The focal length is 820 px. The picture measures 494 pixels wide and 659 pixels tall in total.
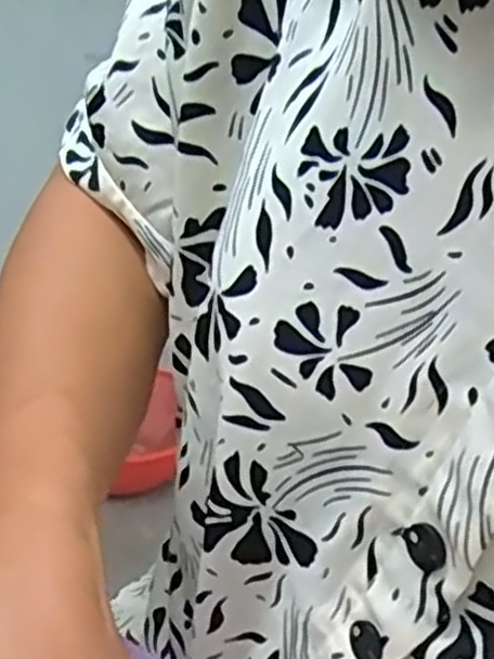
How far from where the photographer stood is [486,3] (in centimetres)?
19.8

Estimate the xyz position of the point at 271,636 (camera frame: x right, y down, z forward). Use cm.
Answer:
(0.8, 10.3, 27.7)

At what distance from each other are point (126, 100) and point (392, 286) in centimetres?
14.7

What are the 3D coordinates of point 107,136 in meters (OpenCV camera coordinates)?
(-0.054, -0.075, 0.315)

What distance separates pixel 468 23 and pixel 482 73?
0.013 m

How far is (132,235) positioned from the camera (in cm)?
33.6

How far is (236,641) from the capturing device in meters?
0.292

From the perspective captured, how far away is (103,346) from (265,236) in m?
0.087

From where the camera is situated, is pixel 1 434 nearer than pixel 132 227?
Yes

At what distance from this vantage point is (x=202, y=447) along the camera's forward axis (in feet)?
0.966

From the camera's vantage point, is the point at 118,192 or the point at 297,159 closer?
the point at 297,159

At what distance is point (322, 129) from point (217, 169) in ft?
0.226

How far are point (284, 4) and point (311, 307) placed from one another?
9.6cm

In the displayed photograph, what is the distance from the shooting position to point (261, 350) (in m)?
0.243

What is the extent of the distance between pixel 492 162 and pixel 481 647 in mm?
117

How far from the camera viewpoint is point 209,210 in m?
0.294

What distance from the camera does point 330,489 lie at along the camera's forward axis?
243mm

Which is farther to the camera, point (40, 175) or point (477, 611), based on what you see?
point (40, 175)

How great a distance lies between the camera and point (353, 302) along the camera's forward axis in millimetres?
224

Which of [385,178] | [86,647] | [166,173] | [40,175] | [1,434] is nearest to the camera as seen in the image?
[86,647]

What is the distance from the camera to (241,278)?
0.809 ft

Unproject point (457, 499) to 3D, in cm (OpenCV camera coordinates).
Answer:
(5.0, 4.1, 20.3)

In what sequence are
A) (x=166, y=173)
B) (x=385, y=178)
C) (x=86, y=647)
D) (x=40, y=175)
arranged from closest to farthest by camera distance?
(x=86, y=647) → (x=385, y=178) → (x=166, y=173) → (x=40, y=175)
